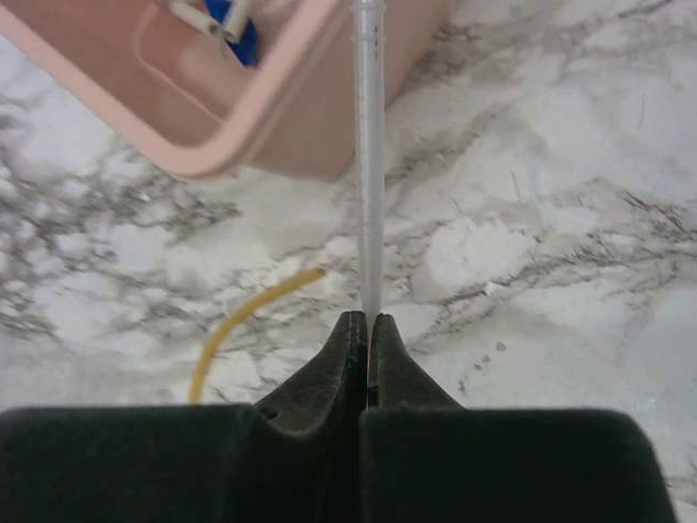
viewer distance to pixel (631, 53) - 26.6 centimetres.
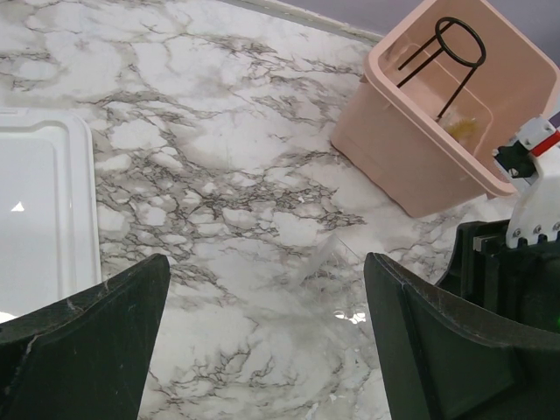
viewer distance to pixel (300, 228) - 45.0 centimetres.
